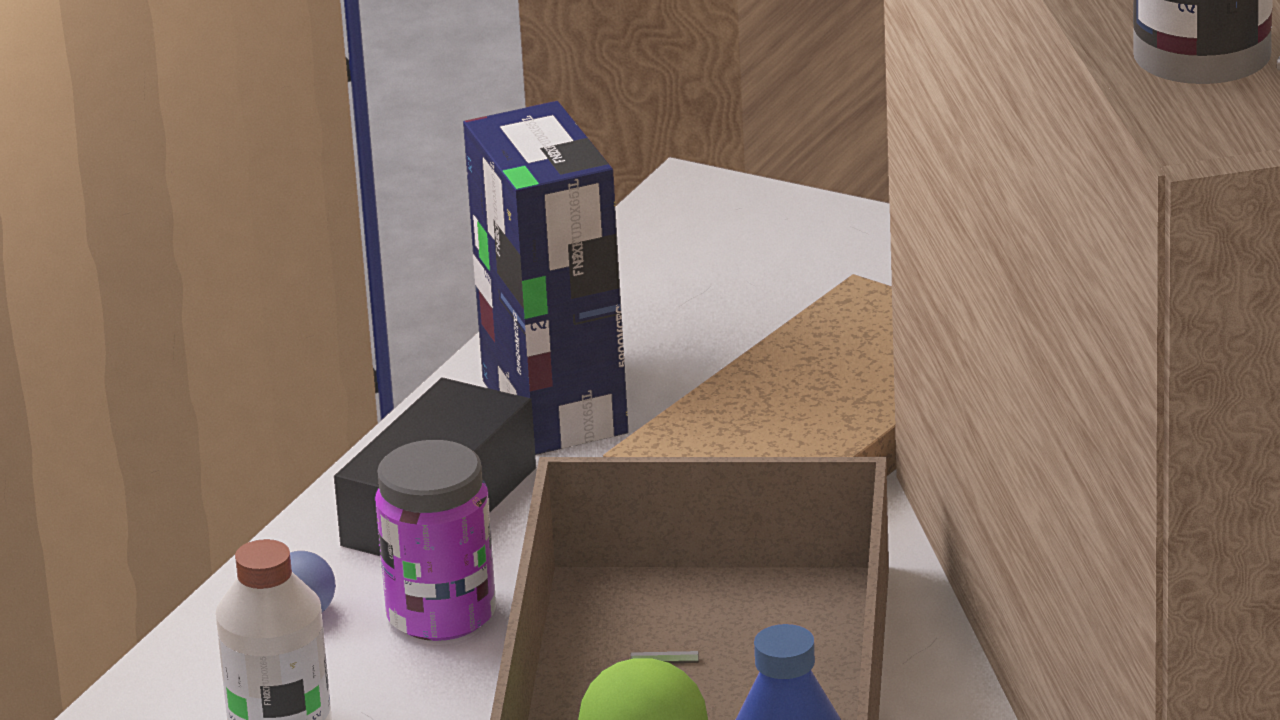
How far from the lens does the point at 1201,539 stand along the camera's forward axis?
7.718 ft

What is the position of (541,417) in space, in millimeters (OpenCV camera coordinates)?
(-60, 35, 2966)

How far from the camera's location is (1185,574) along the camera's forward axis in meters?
2.361

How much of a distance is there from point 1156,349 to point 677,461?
56.4 cm

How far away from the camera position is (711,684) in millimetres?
2749

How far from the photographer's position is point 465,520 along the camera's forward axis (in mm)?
2767

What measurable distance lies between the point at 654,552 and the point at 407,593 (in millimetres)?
156

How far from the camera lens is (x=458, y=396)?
294.4 cm

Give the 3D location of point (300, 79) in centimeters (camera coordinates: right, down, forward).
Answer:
(-23.3, -19.3, 336.9)

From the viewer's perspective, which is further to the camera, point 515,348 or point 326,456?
point 326,456

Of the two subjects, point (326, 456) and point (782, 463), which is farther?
point (326, 456)

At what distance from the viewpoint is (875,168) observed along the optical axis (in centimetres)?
449.0

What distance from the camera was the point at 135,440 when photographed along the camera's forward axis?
10.743ft

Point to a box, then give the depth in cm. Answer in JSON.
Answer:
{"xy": [547, 272], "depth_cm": 292.0}

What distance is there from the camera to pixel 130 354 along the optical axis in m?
3.247

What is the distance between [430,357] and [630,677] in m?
1.944

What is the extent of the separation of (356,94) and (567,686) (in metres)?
1.136

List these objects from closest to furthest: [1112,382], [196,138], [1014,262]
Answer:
[1112,382] < [1014,262] < [196,138]
